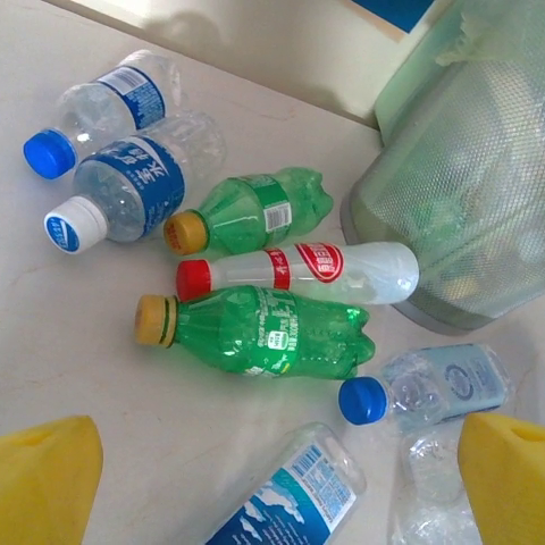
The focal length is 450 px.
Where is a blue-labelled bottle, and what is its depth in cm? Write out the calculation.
Position in the image: (131, 184)
Endpoints: (112, 144), (158, 224)
Span in pixels = sqrt((158 - 112)^2 + (224 - 144)^2) = 92 px
Physical span: about 5.9 cm
Depth = focal length * physical span / span in pixels = 450 * 5.9 / 92 = 28.9 cm
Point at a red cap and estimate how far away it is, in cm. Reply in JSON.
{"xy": [194, 271], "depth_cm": 30.7}
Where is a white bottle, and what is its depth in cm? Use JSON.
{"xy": [103, 110], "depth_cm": 32.1}
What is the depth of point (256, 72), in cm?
59.3
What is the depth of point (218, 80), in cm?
52.9
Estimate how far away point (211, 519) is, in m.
0.247
